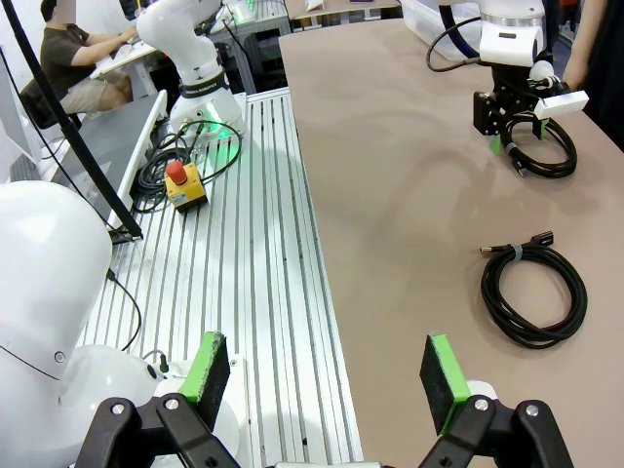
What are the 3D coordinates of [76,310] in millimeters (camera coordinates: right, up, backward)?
(-159, -46, -197)

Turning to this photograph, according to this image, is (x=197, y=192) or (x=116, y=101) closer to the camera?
(x=197, y=192)

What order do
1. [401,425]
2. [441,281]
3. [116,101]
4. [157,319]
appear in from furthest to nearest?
[116,101]
[157,319]
[441,281]
[401,425]

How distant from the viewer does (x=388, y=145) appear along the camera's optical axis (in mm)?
539

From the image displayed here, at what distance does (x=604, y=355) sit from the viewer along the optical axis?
0.280 metres

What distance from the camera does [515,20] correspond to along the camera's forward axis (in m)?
0.303

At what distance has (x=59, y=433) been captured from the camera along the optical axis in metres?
0.174

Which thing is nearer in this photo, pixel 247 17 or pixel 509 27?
pixel 509 27

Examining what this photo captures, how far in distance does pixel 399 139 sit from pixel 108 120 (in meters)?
0.989

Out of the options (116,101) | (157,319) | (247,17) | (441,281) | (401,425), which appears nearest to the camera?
(401,425)

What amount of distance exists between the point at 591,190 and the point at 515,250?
0.223 m

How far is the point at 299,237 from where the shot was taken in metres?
0.643

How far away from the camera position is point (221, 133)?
34.73 inches

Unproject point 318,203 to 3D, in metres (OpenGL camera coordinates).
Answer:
(0.008, 0.053, -0.484)

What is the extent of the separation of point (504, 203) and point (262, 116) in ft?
2.312

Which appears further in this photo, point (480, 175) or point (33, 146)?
point (33, 146)

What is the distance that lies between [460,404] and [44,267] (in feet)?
0.750

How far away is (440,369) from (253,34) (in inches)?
105.60

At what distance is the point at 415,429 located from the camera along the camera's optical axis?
0.288 metres

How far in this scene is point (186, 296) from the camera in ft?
1.976

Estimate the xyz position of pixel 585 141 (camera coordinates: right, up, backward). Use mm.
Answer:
(499, 183, -486)

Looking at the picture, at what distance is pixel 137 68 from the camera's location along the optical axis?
1.796m

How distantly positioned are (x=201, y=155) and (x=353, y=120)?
444 millimetres
